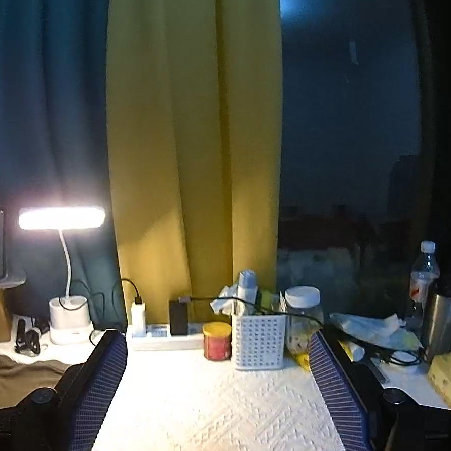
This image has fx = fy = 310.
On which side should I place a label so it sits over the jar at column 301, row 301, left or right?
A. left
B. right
B. right

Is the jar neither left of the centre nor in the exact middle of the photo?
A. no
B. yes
B. yes

